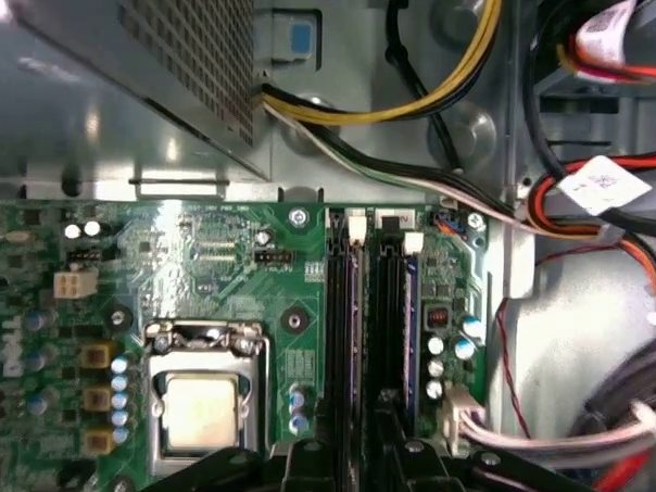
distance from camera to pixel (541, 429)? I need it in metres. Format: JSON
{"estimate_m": 0.200}
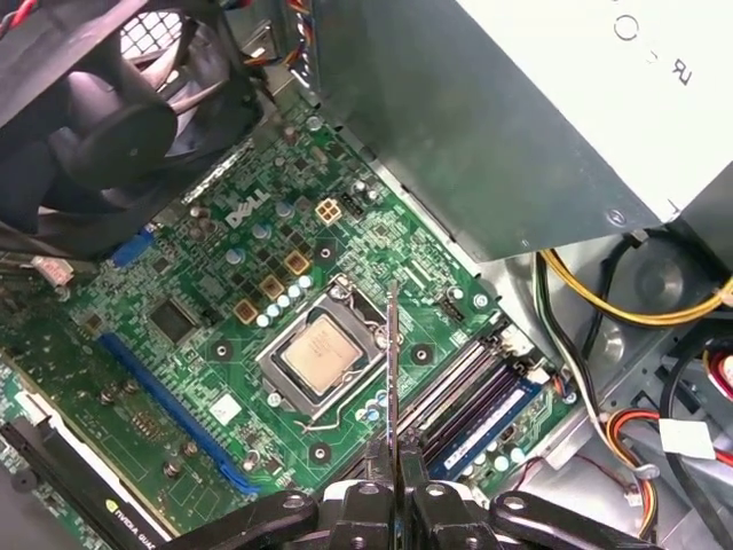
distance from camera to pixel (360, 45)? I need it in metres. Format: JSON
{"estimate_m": 0.166}
